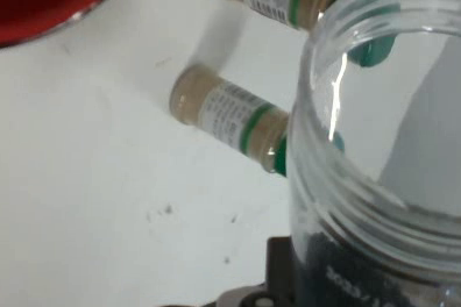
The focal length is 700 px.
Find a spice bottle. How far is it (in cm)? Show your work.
Pixel: (207, 101)
Endpoints: (223, 141), (250, 93)
Apparent size = sqrt((250 - 223)^2 + (141 - 93)^2) = 55 px
Real size ≈ 3.2 cm
Depth = focal length * real size / apparent size = 700 * 3.2 / 55 = 40.7 cm
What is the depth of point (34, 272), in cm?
39.3
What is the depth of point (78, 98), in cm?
35.5
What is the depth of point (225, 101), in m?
0.40
